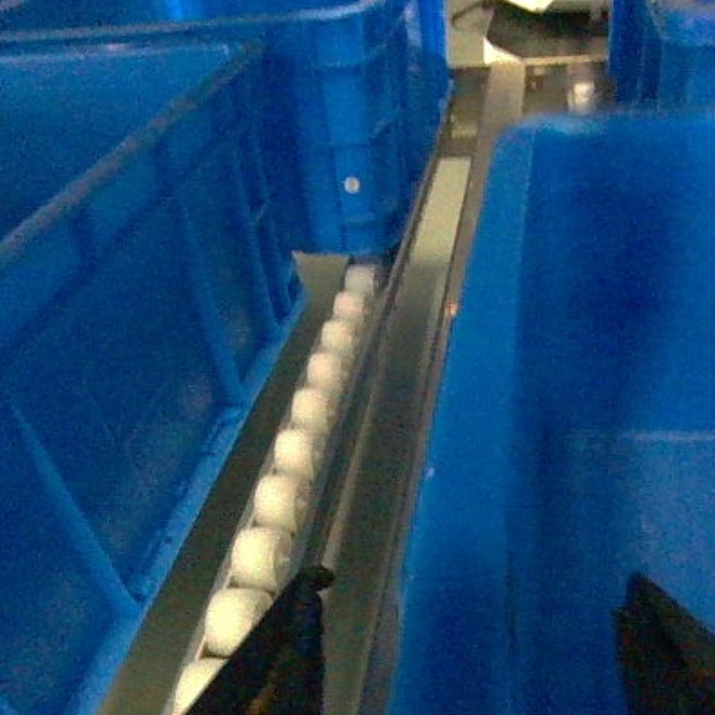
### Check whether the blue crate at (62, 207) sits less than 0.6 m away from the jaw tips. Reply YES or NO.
YES

